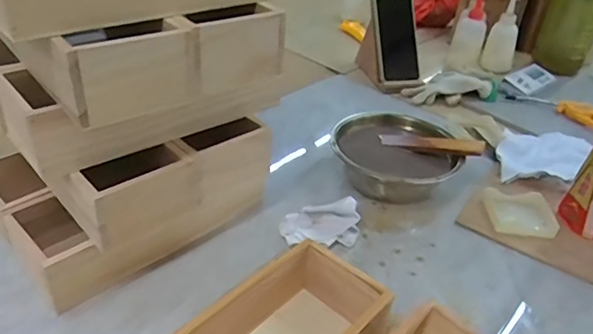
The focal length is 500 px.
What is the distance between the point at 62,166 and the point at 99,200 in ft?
0.160

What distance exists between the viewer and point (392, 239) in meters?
0.600

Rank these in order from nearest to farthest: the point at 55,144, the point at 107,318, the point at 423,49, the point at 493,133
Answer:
the point at 55,144 → the point at 107,318 → the point at 493,133 → the point at 423,49

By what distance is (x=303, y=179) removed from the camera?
704 mm

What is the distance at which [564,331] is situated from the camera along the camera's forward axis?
0.508 meters

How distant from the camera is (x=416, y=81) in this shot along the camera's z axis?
937mm

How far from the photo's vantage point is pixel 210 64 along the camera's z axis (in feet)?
1.433

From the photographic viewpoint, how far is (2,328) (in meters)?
0.454

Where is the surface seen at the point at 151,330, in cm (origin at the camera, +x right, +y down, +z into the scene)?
(-13.9, 15.7, 47.7)

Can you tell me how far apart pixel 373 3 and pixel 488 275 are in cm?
60.9

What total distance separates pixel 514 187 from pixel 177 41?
0.518 metres

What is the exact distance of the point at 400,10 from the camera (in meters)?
0.983

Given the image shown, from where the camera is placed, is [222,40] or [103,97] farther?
[222,40]

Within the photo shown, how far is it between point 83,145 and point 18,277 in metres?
0.173

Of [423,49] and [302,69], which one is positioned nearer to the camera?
[302,69]

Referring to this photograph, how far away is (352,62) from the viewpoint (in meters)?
1.161

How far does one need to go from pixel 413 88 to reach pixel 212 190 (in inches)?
21.72

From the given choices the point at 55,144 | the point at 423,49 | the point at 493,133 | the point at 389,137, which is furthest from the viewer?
the point at 423,49

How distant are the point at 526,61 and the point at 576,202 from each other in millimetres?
610

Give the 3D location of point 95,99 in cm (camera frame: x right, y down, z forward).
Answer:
(-15.2, -5.1, 37.6)

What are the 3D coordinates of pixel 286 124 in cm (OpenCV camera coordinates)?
(-1.7, -7.2, 85.0)

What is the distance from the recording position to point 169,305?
509 millimetres

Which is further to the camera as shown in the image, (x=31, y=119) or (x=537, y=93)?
(x=537, y=93)
